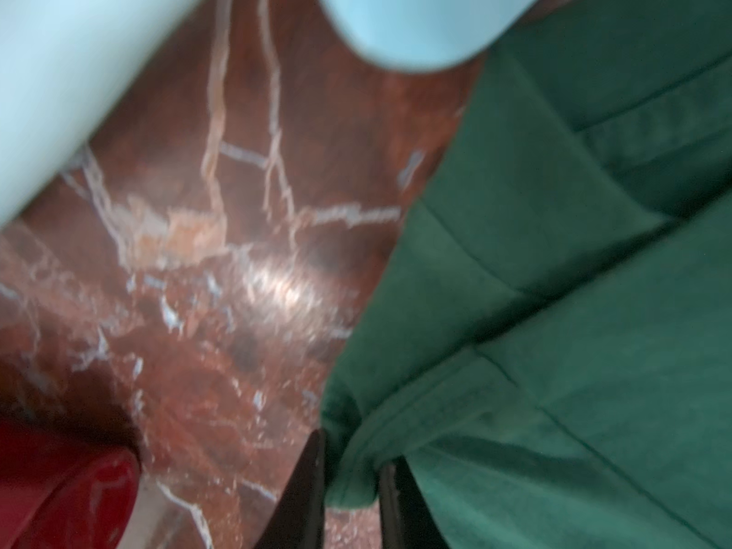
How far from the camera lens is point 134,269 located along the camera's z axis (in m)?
0.088

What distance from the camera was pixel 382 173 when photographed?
0.073 meters

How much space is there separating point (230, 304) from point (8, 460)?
3.10 inches

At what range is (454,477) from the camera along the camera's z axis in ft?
0.310

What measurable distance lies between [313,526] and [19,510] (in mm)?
79

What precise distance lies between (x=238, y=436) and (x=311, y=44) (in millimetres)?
110

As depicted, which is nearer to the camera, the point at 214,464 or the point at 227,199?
the point at 227,199

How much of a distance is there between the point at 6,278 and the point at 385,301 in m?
0.122

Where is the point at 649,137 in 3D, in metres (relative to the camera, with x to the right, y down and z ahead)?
(0.056, -0.026, 0.064)

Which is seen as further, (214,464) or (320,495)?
(214,464)

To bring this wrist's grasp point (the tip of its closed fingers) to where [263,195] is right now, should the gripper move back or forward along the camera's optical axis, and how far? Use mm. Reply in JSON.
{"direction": "back", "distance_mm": 17}

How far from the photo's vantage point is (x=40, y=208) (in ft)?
0.278

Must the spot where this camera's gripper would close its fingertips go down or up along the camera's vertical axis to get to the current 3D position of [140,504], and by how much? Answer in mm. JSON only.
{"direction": "down", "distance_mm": 36}

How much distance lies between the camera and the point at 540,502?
95 mm

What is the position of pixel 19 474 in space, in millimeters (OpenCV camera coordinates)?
(-98, 53, 82)

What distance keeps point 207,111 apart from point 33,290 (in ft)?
0.274

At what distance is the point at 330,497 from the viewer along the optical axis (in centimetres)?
8.9

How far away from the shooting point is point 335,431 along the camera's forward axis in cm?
9.4

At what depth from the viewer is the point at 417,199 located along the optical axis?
2.93 inches

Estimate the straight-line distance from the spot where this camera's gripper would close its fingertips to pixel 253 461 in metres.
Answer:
0.037

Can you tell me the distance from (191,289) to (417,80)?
79 mm

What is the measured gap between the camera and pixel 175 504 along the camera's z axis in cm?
11.7

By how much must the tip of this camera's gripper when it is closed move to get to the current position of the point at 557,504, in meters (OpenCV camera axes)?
(0.062, 0.013, 0.000)

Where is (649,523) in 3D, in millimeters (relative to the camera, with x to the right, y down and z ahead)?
(83, 68, 94)
